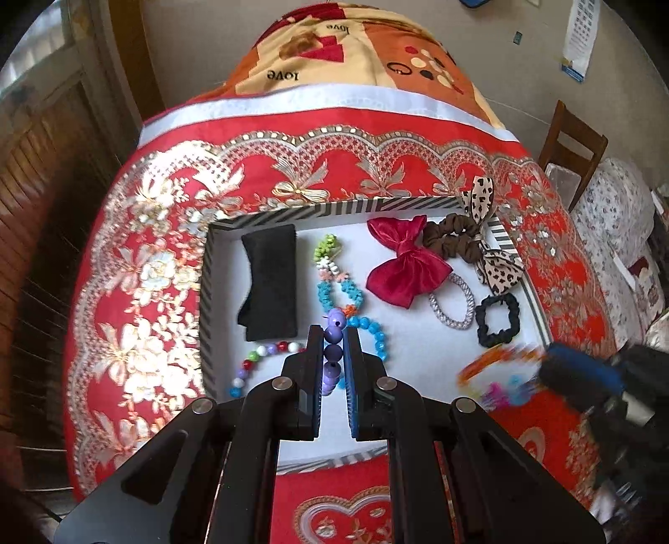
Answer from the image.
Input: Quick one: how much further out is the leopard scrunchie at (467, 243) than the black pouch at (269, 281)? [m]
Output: 0.039 meters
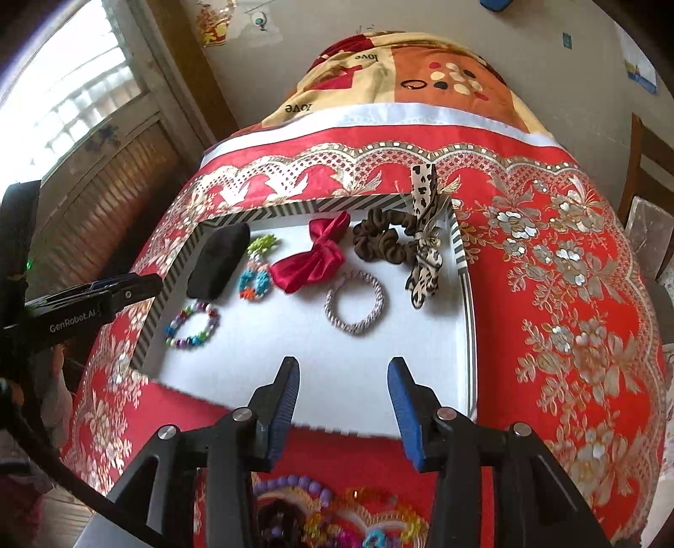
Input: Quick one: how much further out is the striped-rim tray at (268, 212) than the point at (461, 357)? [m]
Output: 0.119 meters
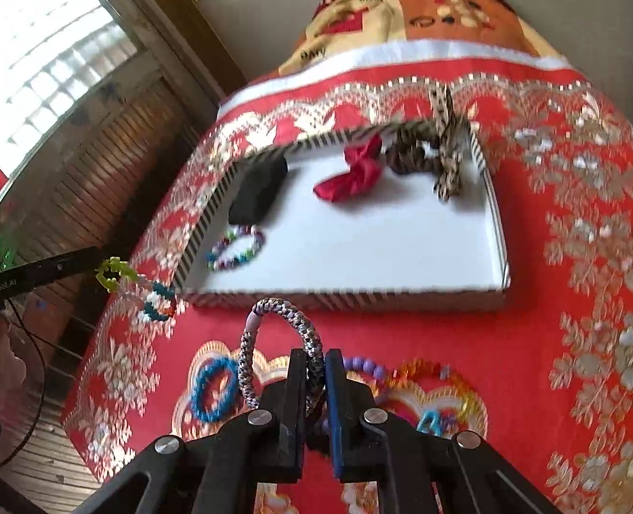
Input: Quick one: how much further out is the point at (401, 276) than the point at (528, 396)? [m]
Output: 0.095 meters
